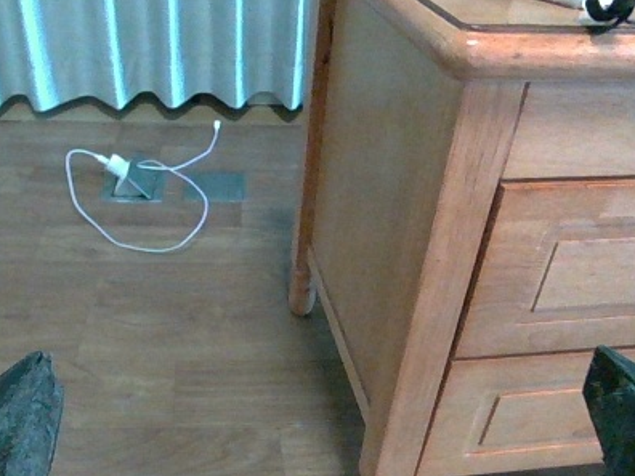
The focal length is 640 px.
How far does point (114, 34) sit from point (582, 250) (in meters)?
1.244

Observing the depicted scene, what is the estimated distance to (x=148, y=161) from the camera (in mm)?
1368

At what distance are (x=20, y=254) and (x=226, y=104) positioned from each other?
735 mm

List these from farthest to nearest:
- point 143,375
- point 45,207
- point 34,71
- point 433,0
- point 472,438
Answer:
1. point 34,71
2. point 45,207
3. point 143,375
4. point 472,438
5. point 433,0

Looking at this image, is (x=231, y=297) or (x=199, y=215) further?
(x=199, y=215)

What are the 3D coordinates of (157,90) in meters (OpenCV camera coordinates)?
(-0.391, -0.361, 1.542)

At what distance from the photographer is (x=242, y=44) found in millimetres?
1508

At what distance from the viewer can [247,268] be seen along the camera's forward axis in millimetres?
1052

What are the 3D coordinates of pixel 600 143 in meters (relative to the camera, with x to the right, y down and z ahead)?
(0.172, -0.058, 0.410)

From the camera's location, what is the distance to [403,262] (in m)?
0.472

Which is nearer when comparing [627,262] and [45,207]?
[627,262]

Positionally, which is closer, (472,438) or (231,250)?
(472,438)

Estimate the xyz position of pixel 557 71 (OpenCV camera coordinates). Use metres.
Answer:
(0.128, -0.089, 0.358)

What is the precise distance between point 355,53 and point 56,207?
78.9 centimetres

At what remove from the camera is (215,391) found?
81.2cm

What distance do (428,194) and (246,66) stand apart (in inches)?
47.68

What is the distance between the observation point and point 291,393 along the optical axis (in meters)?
0.821

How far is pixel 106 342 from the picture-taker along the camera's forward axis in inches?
34.32

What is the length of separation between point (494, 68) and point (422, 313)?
18.4 cm

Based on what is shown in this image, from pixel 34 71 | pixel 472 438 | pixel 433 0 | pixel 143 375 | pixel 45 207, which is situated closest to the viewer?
pixel 433 0

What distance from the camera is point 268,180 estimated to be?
1.323m

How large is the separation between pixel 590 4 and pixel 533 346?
0.258 metres

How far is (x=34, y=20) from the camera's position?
4.460 ft
